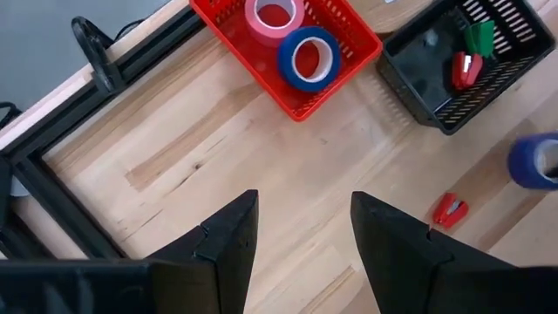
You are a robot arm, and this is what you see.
Looking from the gripper camera, is the red basket seen at (330, 14) or the black basket seen at (415, 62) the one farther from the fingertips? black basket
which way to slide the pink tape roll seen at (270, 35) so it lines up with the gripper, left or right in the photo? right
The blue tape roll seen at (312, 34) left or right of gripper? right
Will moving the gripper forward by 0.45 metres overshoot the pink tape roll seen at (270, 35) at the fingertips? Yes
For the gripper to reach the pink tape roll seen at (270, 35), is the correct image-space direction down or up? up
